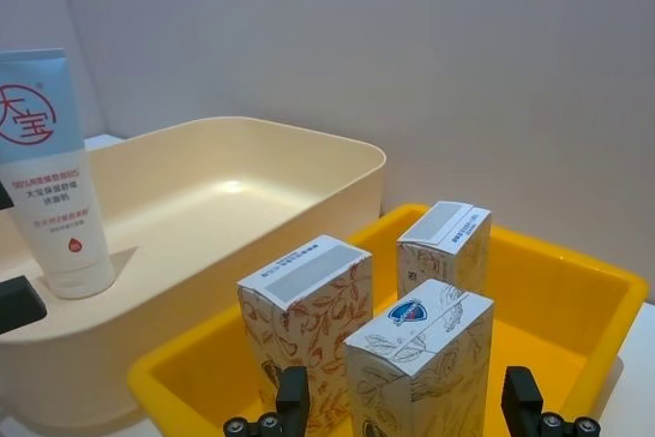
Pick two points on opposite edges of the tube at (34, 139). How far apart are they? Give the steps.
Physical size ≈ 17.5 cm
Edge pixels: (15, 52), (71, 297)
Size in the image = √((71 - 15)² + (297 - 52)²) = 251 px
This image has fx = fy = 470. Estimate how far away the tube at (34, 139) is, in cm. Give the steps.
Distance = focal length · physical size / size in the image = 470 · 17.5 / 251 = 32.8 cm
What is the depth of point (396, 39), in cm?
39.9
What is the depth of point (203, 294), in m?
0.28
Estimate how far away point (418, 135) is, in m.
0.43
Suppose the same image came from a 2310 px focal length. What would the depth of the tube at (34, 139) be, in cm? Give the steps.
Distance = focal length · physical size / size in the image = 2310 · 17.5 / 251 = 161.1 cm
